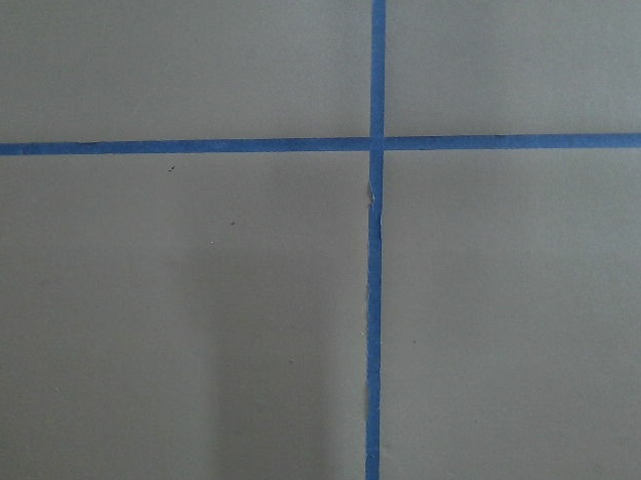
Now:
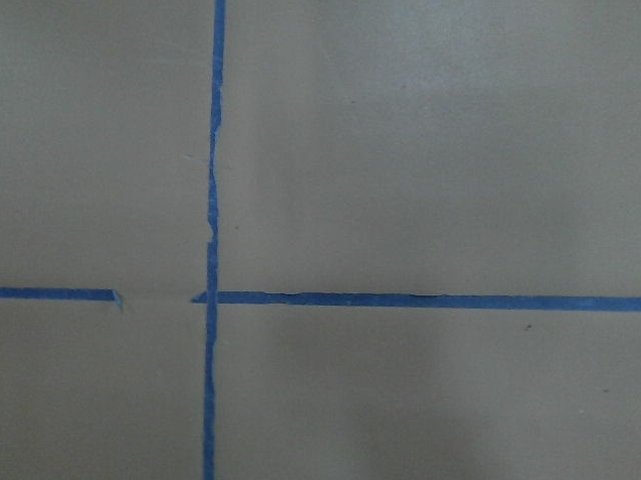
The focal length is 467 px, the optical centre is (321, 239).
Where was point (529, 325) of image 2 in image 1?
[173, 167]
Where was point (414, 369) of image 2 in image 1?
[76, 211]
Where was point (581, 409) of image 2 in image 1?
[213, 241]
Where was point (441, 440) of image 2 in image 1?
[98, 273]
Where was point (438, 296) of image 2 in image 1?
[98, 143]
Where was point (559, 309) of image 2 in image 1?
[198, 151]
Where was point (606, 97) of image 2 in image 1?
out of view
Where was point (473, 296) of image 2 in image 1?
[127, 142]
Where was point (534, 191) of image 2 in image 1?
[181, 43]
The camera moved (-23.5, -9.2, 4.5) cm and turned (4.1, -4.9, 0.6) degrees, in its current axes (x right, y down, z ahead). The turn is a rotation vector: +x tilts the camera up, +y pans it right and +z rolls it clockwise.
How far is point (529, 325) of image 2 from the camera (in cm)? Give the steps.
In image 1: (173, 167)
Lens distortion: small
Corrected for the turn = (173, 167) rotated by (-4.1, 4.9, -0.6) degrees = (216, 203)
Disparity in x = 216 - 529 = -313 px
Pixels from centre = 216 - 321 = -105 px
Depth = (focal length * move right - pixels from centre * move ahead) / disparity = (467 * (-23.5) - (-105) * 4.5) / (-313) = (-10974.5 - (-472.5)) / (-313) = -10502 / (-313) = 33.6 cm
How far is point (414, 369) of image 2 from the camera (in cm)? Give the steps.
In image 1: (76, 211)
Lens distortion: small
Corrected for the turn = (76, 211) rotated by (-4.1, 4.9, -0.6) degrees = (125, 247)
Disparity in x = 125 - 414 = -289 px
Pixels from centre = 125 - 321 = -196 px
Depth = (focal length * move right - pixels from centre * move ahead) / disparity = (467 * (-23.5) - (-196) * 4.5) / (-289) = (-10974.5 - (-882)) / (-289) = -10092.5 / (-289) = 34.9 cm
